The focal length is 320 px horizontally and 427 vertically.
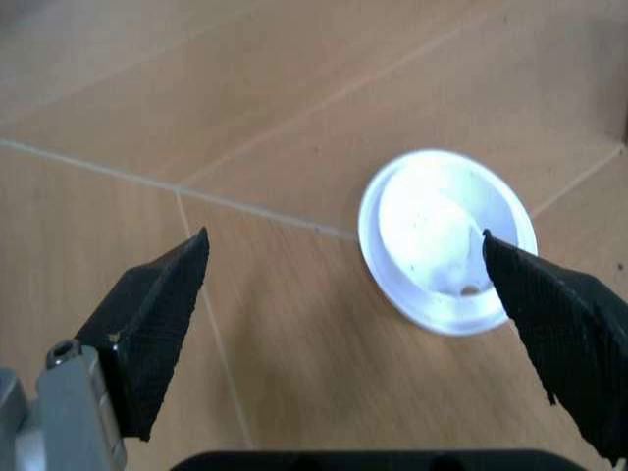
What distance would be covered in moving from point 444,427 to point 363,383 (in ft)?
0.14

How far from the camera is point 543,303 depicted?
89 mm

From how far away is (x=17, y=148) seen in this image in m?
0.27

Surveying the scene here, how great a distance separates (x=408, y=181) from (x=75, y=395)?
18.7 centimetres

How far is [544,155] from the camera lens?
21.8 cm

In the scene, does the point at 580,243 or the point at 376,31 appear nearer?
the point at 580,243

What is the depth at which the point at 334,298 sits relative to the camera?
0.615 ft

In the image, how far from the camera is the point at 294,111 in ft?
0.83

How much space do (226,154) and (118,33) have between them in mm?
191

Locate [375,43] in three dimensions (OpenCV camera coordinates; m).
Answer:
(0.056, -0.130, 0.282)

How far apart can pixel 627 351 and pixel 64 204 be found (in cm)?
30.7

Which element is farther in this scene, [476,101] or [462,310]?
[476,101]

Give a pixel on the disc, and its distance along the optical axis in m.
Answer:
(446,235), 0.199 m

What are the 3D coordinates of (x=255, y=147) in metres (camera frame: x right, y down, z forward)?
(-0.043, -0.051, 0.241)

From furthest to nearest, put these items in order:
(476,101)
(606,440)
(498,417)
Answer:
(476,101) → (498,417) → (606,440)

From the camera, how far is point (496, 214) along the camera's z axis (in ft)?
0.62

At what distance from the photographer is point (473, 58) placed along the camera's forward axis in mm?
264

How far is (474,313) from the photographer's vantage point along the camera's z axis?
0.17 meters
